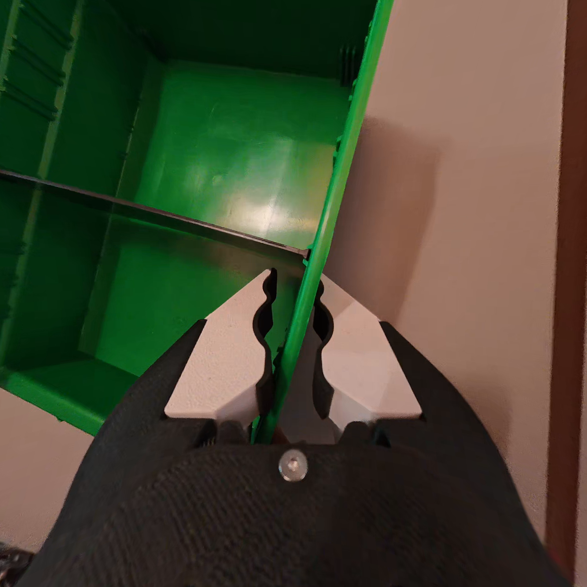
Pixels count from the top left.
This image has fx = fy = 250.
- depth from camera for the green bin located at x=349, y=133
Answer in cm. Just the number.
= 9.4
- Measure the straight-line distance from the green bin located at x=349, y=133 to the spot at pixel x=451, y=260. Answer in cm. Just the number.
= 13.2
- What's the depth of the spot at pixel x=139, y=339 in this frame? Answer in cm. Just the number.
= 20.4
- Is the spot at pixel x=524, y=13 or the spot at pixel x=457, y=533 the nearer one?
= spot at pixel x=457, y=533
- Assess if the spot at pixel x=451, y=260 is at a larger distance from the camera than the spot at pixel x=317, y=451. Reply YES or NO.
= YES.
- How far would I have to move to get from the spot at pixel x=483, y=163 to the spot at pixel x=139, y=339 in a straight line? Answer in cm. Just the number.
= 29.8
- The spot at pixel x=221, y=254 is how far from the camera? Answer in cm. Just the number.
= 19.0
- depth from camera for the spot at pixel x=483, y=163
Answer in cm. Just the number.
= 17.9
